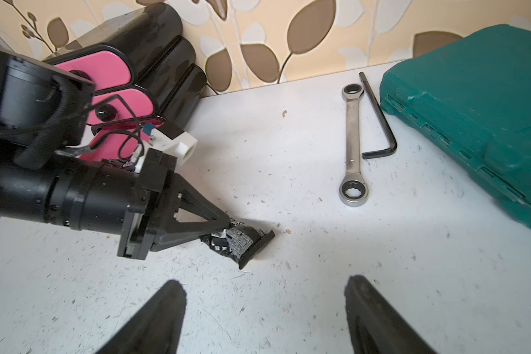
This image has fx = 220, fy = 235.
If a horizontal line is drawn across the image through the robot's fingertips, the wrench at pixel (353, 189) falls above it.
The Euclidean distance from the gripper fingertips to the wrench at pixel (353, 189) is 220 millimetres.
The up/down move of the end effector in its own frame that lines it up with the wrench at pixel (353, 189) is 60 millimetres down.
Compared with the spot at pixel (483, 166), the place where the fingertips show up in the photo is lower.
